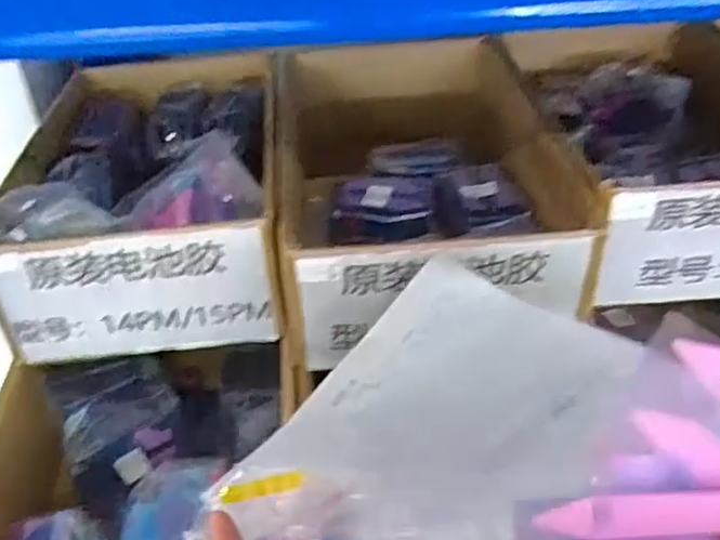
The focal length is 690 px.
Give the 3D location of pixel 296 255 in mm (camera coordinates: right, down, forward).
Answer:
(-43, -9, 465)

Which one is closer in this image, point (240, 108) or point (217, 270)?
point (217, 270)

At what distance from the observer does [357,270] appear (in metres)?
0.472

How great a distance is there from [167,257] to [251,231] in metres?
0.064

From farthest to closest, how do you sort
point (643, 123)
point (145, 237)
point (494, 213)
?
point (643, 123) → point (494, 213) → point (145, 237)

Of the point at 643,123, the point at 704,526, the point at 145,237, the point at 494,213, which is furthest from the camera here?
the point at 643,123

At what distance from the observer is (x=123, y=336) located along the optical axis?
1.732 ft

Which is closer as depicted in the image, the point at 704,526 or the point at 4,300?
the point at 704,526

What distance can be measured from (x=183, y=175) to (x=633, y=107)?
1.496 feet

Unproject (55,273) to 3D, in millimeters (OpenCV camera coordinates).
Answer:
(-216, 2, 487)

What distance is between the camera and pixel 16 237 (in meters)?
0.489

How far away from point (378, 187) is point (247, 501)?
1.186ft

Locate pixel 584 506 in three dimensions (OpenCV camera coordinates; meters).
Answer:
(0.074, 0.078, 0.228)

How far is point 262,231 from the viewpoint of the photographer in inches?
19.11

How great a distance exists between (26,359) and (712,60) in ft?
2.394

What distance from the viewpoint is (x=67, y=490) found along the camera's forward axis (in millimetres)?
574

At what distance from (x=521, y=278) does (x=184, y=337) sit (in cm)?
25.7

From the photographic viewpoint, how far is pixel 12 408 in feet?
1.679

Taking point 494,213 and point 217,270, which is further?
point 494,213

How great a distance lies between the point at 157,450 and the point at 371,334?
226mm

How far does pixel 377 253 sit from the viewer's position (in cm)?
47.3

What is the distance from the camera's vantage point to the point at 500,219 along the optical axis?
590mm

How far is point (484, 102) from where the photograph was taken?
0.771 metres
